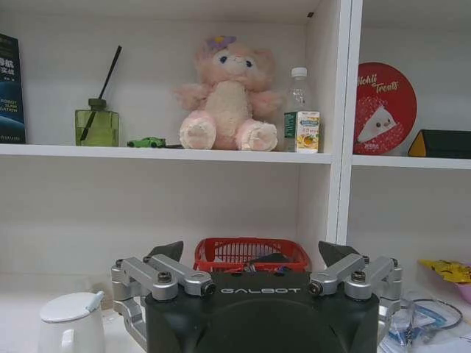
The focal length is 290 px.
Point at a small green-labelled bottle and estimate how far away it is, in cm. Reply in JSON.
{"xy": [300, 109], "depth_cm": 59.7}
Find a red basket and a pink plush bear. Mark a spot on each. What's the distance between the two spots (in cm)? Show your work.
Red basket: at (252, 254), depth ≈ 76.5 cm
Pink plush bear: at (226, 91), depth ≈ 63.0 cm
Gap in the image plane ≈ 39.6 cm
Depth gap = 76.5 - 63.0 = 13.5 cm
Total distance = √(gap in the image plane² + depth gap²) = √(39.6² + 13.5²) = 41.8 cm
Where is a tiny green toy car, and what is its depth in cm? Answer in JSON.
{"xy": [147, 142], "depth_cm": 60.9}
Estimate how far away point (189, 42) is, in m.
0.720
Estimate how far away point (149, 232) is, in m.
0.771
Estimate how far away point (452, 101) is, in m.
0.752
